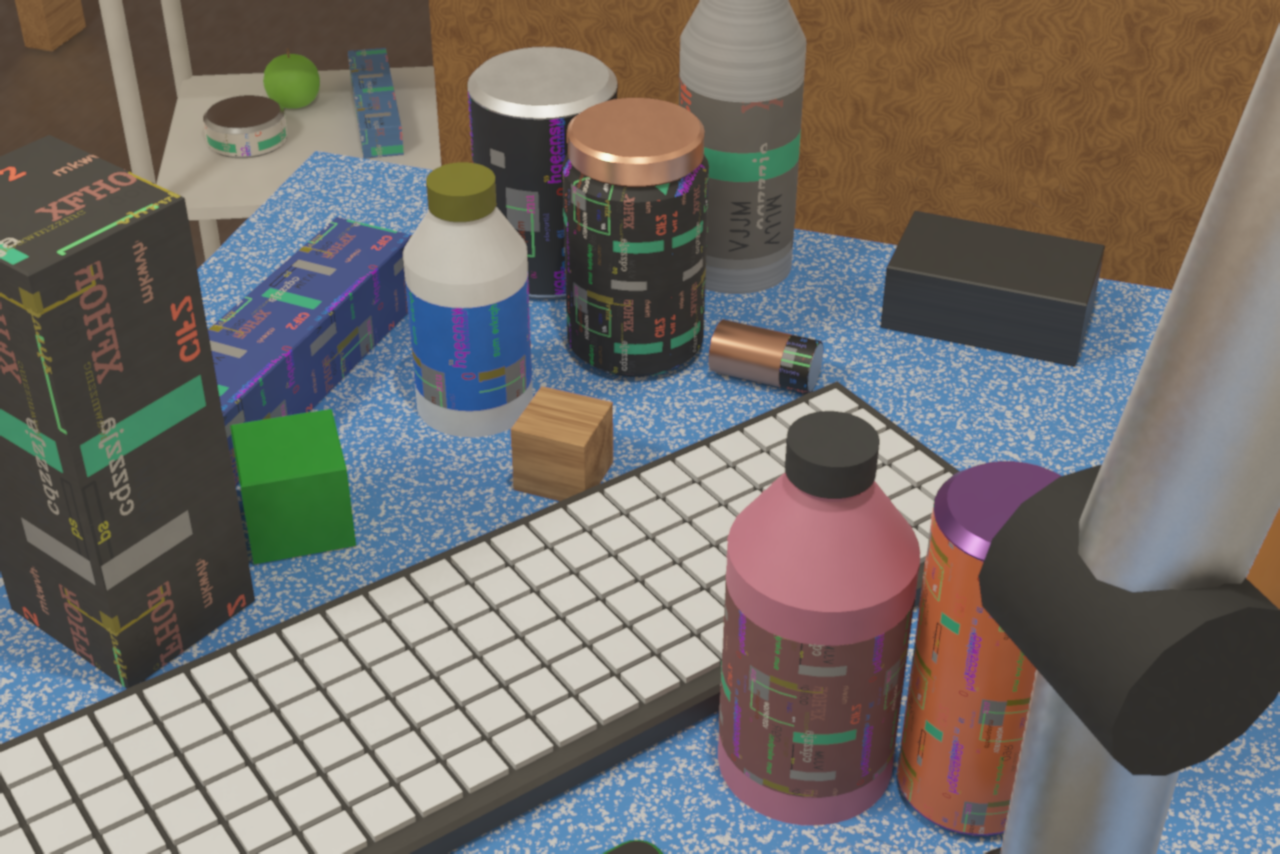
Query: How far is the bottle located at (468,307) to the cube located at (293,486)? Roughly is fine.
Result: 11 centimeters
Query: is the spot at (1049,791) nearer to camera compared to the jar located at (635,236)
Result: yep
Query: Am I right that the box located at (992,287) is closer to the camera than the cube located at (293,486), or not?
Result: nope
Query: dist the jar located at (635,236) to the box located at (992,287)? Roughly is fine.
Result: 18 centimeters
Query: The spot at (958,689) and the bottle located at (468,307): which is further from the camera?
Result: the bottle located at (468,307)
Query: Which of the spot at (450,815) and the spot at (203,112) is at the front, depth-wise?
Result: the spot at (450,815)
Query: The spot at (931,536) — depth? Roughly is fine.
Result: 56 centimeters
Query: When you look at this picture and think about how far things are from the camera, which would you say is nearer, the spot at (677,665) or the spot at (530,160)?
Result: the spot at (677,665)
